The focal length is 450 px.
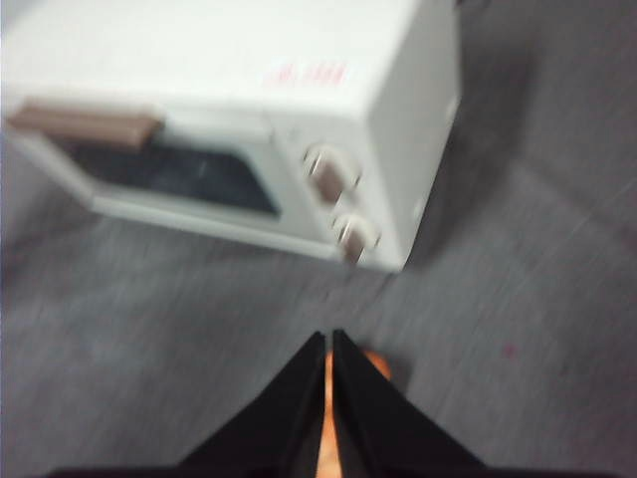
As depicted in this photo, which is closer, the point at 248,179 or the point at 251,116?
the point at 251,116

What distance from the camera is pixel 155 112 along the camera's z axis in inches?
11.58

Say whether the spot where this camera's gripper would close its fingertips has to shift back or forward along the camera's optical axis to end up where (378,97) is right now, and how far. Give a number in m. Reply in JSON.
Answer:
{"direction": "forward", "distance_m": 0.110}

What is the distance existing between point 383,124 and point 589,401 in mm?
239

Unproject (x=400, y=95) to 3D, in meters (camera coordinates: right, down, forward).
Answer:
(0.044, -0.084, 0.265)

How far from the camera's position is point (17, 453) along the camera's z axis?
1.288 feet

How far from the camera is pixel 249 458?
0.223ft

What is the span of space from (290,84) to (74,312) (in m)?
0.362

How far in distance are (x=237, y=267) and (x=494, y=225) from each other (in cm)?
24.6

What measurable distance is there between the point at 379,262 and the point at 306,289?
83 millimetres

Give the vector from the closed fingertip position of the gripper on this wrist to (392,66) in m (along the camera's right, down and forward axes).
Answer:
(0.035, -0.123, 0.121)

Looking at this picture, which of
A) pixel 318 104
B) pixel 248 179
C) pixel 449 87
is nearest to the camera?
pixel 318 104

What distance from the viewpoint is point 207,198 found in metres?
0.396

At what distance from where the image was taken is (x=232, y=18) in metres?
0.304

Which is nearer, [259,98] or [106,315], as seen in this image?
[259,98]

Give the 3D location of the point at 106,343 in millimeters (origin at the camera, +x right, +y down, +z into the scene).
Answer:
(-212, 102, 435)

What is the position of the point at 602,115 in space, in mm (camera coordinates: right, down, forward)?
(269, -120, 439)

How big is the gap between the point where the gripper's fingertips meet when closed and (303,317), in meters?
0.280

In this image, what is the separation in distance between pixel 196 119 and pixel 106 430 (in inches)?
11.03

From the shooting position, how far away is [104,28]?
1.127ft

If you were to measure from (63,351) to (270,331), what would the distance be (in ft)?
0.701

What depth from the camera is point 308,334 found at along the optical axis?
1.277 ft

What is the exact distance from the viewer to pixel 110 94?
29.7 centimetres

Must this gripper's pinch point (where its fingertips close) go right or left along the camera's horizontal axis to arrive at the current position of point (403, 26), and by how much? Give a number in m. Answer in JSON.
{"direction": "right", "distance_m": 0.043}

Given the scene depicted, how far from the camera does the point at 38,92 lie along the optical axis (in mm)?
332

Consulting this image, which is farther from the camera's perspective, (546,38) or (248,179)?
(546,38)

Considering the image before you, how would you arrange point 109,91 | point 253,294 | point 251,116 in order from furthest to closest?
1. point 253,294
2. point 109,91
3. point 251,116
